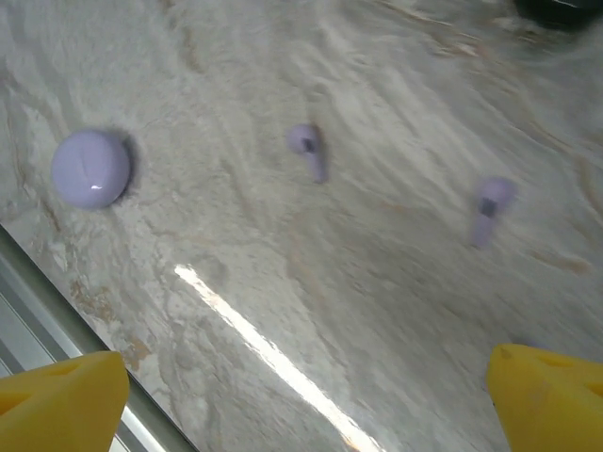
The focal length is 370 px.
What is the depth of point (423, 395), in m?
0.177
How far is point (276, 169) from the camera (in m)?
0.208
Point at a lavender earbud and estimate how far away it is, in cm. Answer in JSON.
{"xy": [304, 140], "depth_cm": 19.2}
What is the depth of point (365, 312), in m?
0.188
